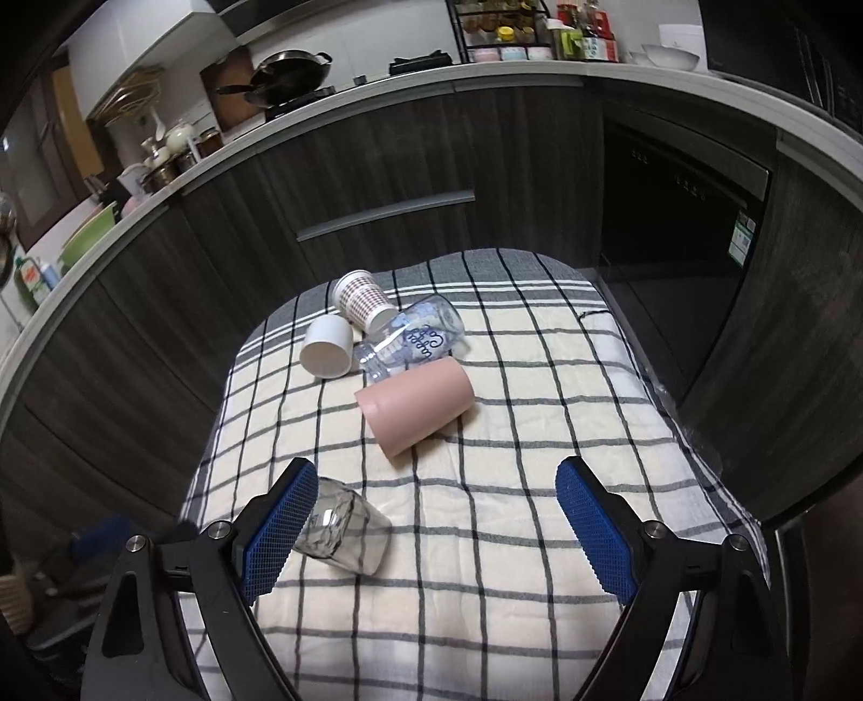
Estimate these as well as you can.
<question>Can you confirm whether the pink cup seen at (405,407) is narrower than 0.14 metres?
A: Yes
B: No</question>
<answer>A: Yes</answer>
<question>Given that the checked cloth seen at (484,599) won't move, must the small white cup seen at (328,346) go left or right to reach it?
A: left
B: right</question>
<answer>B: right</answer>
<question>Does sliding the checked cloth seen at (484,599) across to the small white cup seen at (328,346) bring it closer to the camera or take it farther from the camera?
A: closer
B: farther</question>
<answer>B: farther</answer>
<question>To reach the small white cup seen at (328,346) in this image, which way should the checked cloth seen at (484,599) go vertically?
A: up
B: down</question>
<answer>A: up</answer>
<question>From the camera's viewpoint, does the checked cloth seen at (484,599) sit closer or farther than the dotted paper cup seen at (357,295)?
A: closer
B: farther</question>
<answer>A: closer</answer>
